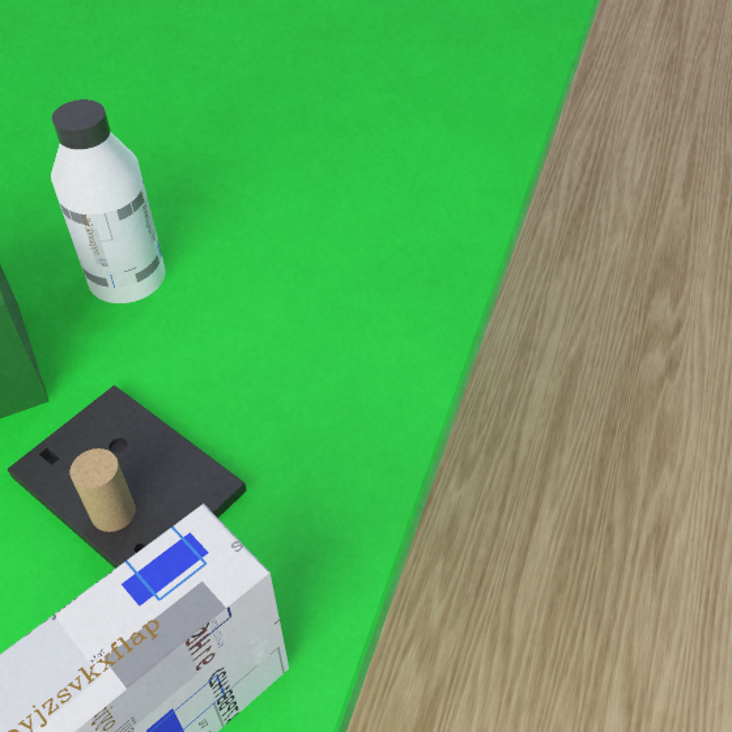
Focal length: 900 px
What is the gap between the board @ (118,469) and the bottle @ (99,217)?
7.6 centimetres
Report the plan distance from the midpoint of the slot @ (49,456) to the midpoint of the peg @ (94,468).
5.6 centimetres
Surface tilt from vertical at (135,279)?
1 degree
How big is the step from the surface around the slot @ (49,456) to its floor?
0.6 centimetres
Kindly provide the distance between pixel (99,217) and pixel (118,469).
16.9 centimetres
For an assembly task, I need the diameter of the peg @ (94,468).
2.4 centimetres
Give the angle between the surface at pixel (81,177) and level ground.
63 degrees
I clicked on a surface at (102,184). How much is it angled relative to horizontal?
63 degrees
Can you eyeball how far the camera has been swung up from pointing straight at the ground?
40 degrees
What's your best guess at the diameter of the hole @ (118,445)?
1.0 centimetres
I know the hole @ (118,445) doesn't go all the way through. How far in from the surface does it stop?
0.4 centimetres
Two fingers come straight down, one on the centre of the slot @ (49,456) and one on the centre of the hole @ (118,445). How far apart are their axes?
3.8 centimetres
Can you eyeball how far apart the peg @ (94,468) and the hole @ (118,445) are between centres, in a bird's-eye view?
4.4 centimetres
